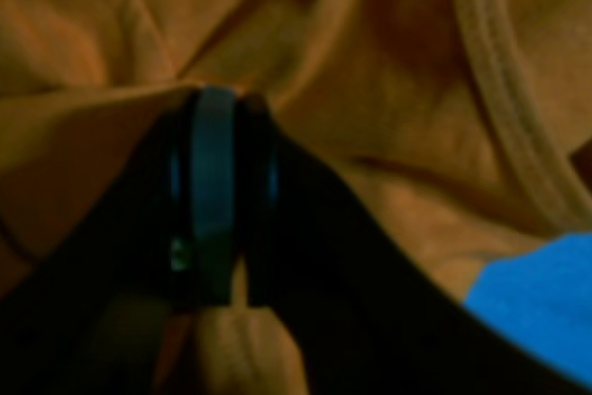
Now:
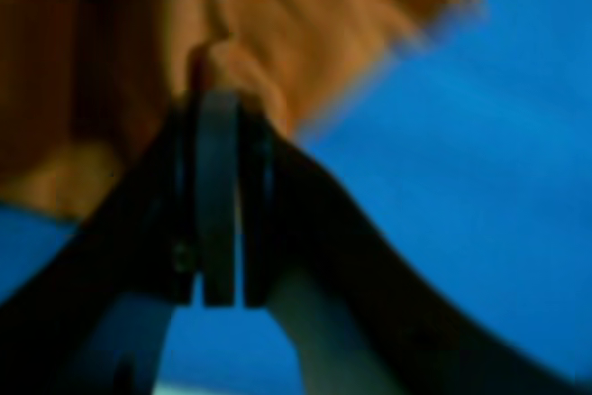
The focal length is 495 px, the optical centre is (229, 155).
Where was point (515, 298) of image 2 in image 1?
out of view
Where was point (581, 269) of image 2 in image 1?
out of view
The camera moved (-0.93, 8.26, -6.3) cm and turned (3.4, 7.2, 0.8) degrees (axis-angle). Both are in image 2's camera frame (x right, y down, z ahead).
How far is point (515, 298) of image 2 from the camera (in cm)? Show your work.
Match in image 1: out of view, so can't triangulate
Estimated depth ≈ 22.8 cm
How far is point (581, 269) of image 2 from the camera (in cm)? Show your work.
Match in image 1: out of view, so can't triangulate
Estimated depth ≈ 23.6 cm
